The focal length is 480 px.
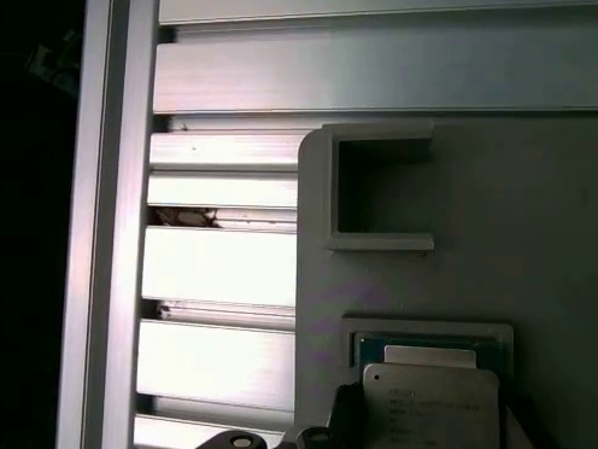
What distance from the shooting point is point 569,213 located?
0.498 feet

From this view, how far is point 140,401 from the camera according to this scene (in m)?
0.194

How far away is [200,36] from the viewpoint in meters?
0.201

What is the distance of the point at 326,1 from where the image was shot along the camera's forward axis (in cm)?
18.6

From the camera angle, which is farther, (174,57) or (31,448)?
(31,448)

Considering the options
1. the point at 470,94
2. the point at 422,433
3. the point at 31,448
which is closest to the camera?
the point at 422,433

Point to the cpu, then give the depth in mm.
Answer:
(431, 425), 134 mm

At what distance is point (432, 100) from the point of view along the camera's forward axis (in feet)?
0.565

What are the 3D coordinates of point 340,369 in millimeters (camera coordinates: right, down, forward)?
(14, 49, 162)

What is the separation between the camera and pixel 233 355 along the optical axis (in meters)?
0.184

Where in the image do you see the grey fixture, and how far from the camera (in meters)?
[557, 205], 0.153 meters

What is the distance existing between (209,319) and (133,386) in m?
0.042

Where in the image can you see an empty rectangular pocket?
(382, 186)

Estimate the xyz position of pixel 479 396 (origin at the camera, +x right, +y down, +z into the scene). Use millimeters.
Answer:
(50, 48, 132)

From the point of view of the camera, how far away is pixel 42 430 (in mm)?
1040

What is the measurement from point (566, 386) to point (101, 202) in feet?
0.595

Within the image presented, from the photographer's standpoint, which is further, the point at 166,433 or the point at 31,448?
the point at 31,448

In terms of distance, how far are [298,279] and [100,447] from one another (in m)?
0.112

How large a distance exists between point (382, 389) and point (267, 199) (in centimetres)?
8.2

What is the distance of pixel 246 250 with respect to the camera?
18.5 cm
